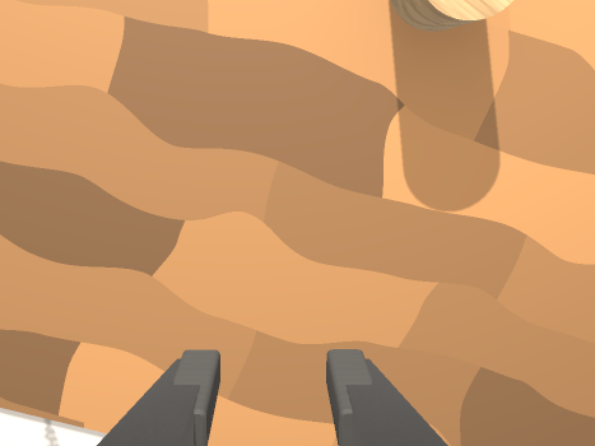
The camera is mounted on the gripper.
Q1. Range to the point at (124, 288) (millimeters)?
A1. 233

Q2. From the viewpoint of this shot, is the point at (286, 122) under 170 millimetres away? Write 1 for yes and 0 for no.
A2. 0

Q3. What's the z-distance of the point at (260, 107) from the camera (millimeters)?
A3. 220

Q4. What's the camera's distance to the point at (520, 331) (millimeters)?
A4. 246

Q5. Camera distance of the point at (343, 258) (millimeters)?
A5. 235

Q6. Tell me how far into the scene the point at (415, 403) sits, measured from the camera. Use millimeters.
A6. 250

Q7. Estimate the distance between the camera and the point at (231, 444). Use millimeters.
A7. 250

